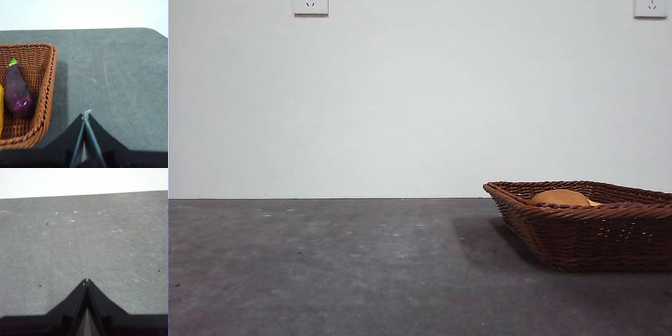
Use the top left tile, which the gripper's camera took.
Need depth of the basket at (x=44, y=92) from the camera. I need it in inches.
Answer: 9.7
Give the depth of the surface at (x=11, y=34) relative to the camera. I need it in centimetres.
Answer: 65.0
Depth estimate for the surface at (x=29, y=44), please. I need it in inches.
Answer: 15.5
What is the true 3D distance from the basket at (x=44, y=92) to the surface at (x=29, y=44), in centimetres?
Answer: 19.2
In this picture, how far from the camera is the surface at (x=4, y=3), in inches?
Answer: 24.8
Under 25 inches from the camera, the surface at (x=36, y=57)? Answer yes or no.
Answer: Yes.
